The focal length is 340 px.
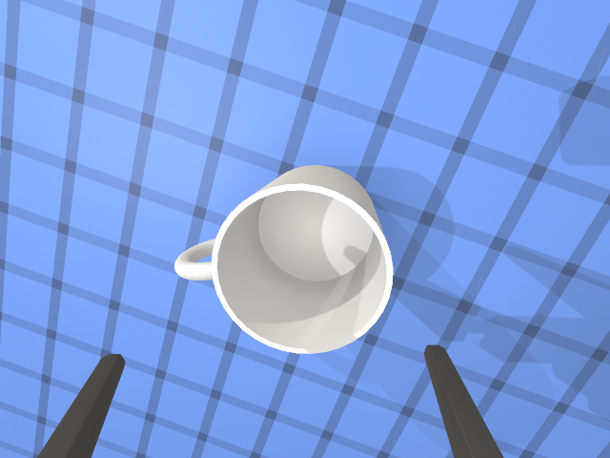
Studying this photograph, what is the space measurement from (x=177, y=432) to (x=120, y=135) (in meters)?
0.27

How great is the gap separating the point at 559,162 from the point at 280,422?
29.4 cm

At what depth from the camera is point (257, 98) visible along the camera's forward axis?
228 millimetres

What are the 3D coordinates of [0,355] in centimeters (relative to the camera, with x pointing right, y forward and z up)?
(-28.4, 31.8, -11.8)

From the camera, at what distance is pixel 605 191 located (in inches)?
8.62

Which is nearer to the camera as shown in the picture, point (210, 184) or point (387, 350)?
point (210, 184)

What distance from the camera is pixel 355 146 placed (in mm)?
229

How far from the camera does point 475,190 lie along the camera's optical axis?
22.8cm

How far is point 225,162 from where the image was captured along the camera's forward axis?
0.24 meters

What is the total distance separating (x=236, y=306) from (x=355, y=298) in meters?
0.07

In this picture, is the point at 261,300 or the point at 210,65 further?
the point at 210,65

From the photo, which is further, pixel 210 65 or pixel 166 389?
pixel 166 389

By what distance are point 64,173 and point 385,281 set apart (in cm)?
25.1

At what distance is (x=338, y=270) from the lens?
9.87 inches

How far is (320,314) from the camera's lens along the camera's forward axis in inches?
8.17

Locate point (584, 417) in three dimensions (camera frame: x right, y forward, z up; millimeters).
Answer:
(218, 265, -147)

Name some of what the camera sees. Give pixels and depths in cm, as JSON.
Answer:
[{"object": "mug", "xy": [299, 261], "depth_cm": 25.3}]

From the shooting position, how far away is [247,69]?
22.4 cm
